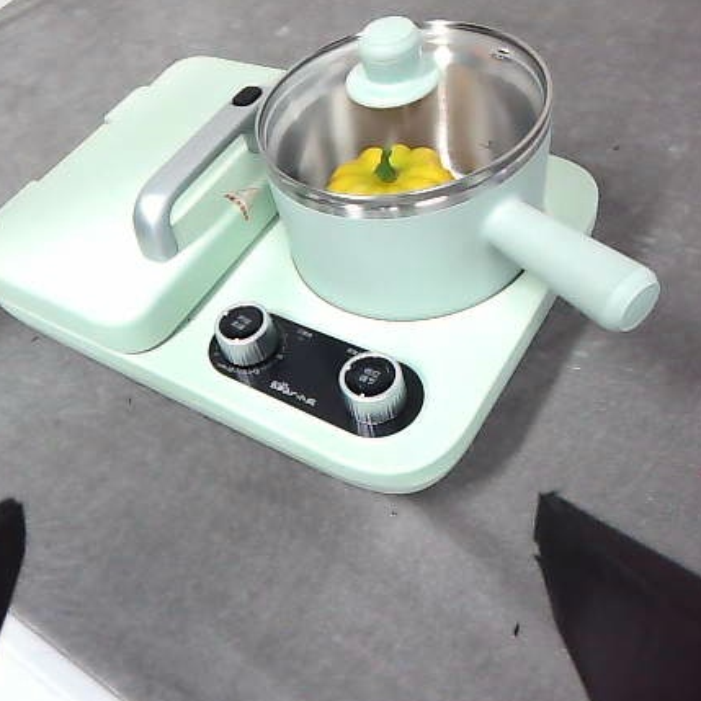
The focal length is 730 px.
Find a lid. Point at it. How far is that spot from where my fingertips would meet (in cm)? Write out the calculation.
Where the fingertips would meet: at (285, 521), depth ~ 12.3 cm
Lid: at (456, 89), depth ~ 41.2 cm
Ahead = object depth - fingertip depth = 41.2 - 12.3 = 28.9 cm
Right of the fingertips ~ 9.8 cm
Down from the fingertips ~ -17.2 cm
Distance = sqrt(ahead**2 + right**2 + down**2) = sqrt(28.9**2 + 9.8**2 + (-17.2)**2) = 35.0 cm
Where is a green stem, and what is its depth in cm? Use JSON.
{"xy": [384, 170], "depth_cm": 41.9}
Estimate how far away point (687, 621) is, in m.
0.08
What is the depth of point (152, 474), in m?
0.46
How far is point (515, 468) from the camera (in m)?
0.41
